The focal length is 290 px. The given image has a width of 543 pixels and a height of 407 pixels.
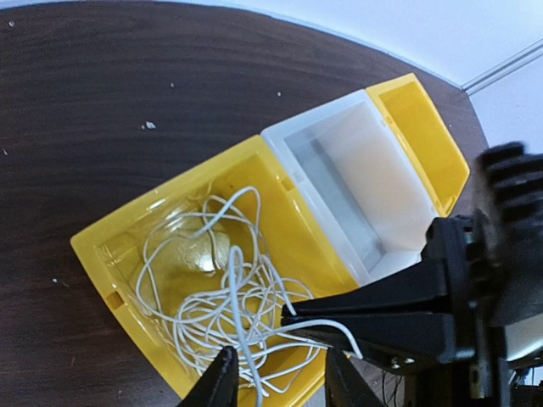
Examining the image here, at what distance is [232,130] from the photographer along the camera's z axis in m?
0.249

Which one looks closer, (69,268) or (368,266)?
(69,268)

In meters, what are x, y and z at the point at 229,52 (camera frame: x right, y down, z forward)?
(-0.053, -0.171, 0.270)

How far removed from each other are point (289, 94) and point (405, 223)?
18.0 centimetres

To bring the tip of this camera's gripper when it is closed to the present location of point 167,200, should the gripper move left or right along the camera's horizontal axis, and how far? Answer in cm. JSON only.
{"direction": "left", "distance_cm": 5.6}

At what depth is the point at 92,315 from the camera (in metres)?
0.162

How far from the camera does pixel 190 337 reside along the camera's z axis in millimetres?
179

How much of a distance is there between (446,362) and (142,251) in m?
0.196

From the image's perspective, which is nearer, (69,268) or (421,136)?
(69,268)

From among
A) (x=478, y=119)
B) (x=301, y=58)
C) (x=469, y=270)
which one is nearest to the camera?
(x=469, y=270)

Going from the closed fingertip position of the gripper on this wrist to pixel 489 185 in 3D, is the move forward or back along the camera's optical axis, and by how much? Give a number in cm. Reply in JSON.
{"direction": "back", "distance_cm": 3.6}

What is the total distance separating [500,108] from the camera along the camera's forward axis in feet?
1.872

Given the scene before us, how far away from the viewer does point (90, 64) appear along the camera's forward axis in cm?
19.7

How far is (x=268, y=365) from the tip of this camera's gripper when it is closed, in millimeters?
132

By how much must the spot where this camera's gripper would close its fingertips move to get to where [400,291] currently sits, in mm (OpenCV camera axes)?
(52, -18, 21)

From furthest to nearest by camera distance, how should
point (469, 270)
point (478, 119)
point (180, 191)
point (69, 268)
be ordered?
1. point (478, 119)
2. point (69, 268)
3. point (180, 191)
4. point (469, 270)

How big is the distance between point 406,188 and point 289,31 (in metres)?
0.252

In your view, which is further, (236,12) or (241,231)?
(236,12)

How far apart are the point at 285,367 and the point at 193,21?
0.351 metres

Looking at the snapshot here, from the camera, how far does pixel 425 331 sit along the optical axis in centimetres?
9.8

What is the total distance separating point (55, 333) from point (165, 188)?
0.138 meters

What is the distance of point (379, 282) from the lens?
121 mm

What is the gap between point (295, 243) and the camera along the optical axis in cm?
18.3

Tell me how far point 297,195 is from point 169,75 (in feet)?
0.572

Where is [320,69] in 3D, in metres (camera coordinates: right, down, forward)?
(0.052, -0.181, 0.328)

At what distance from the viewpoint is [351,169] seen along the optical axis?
27.7 centimetres

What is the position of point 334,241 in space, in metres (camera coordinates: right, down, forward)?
(0.034, 0.018, 0.173)
